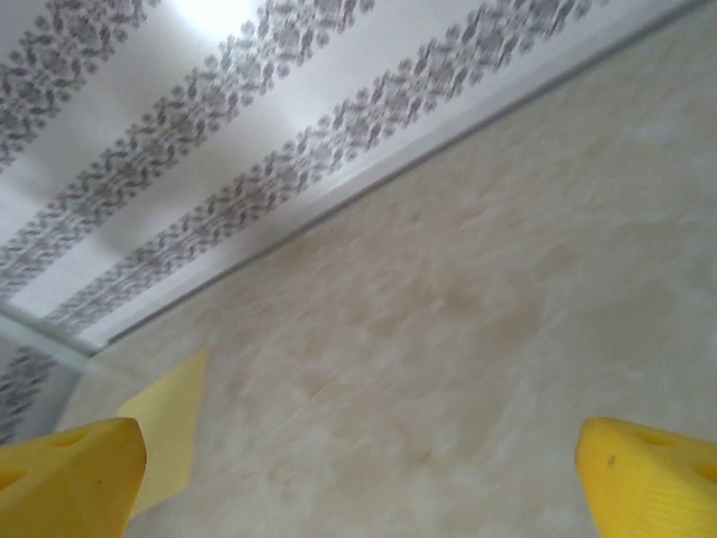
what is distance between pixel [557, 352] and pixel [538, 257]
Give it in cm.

approx. 8.8 cm

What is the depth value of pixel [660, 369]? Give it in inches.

approx. 10.1 in

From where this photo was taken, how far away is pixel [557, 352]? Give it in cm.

approx. 30.1 cm

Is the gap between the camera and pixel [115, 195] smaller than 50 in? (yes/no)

yes

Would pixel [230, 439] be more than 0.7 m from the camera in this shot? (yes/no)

no

